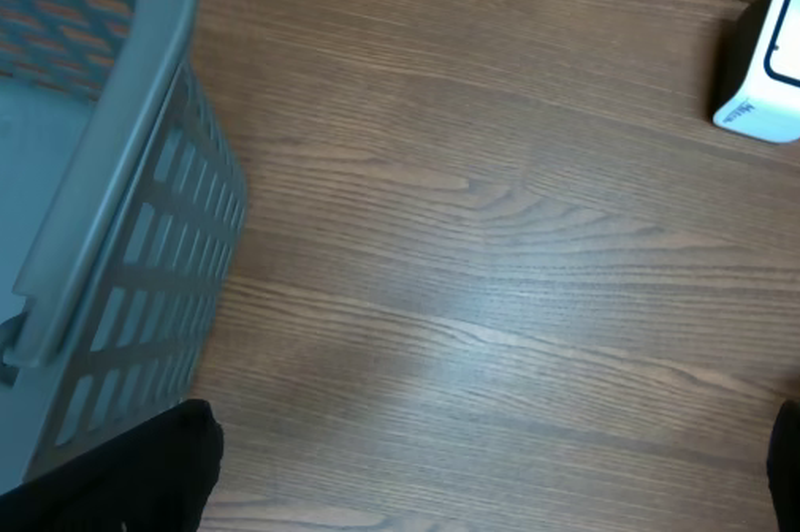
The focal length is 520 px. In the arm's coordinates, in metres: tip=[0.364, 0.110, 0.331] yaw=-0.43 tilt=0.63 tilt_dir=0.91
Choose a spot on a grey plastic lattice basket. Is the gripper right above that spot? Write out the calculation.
Grey plastic lattice basket: at (105, 189)
Where the gripper would land: (401, 352)
Offset right in the image ≈ -0.104 m
Offset up in the image ≈ 0.061 m
Image right, in the arm's axes = (cos(yaw), sin(yaw)) = (cos(-0.43), sin(-0.43)) = (0.909, -0.417)
Image up, in the arm's axes = (-sin(yaw), cos(yaw)) = (0.417, 0.909)
Move = offset right × image right + offset up × image up = -0.104 × (0.909, -0.417) + 0.061 × (0.417, 0.909) = (-0.069, 0.099) m
New position = tip + move = (0.364, 0.110) + (-0.069, 0.099) = (0.295, 0.209) m
Length of the move = √((-0.069)² + 0.099²) = 0.121 m
Lined up (within 0.02 m)? 0.121 ≥ 0.02, so no
